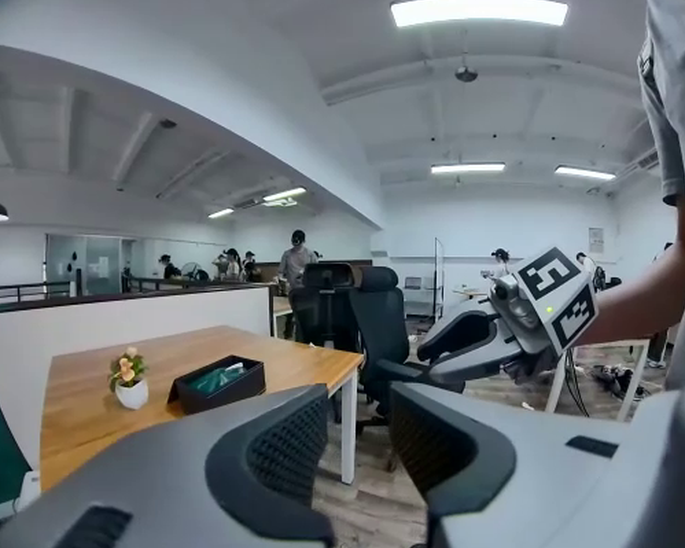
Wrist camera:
distance from the surface at x=478, y=136 to the surface at x=439, y=103?
A: 1.10 m
B: 2.30 m
-> A
Please report the distance between the lens and the surface at x=516, y=124.
A: 2.22 m
B: 1.55 m
-> A
Of the surface at x=199, y=146 and the surface at x=478, y=136, which has the smaller depth?
A: the surface at x=199, y=146
B: the surface at x=478, y=136
-> B
Is the surface at x=439, y=103 less than 5 m from the camera?
A: Yes
B: No
-> A
Would the surface at x=361, y=179 be farther from the viewpoint than the surface at x=272, y=177?
A: No
B: Yes
-> A
How far does the camera sit from the surface at x=527, y=304?
A: 0.17 m
B: 0.04 m
C: 0.08 m
-> A
